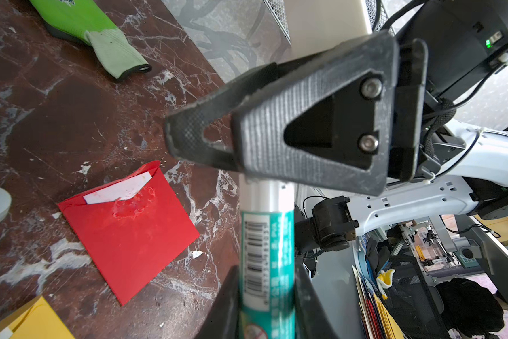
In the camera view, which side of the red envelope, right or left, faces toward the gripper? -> right
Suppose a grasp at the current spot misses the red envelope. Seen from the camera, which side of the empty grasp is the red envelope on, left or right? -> left
